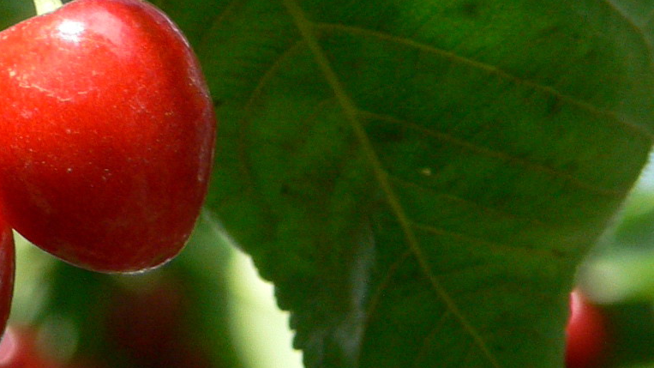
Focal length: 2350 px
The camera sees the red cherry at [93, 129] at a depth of 17.6 cm.
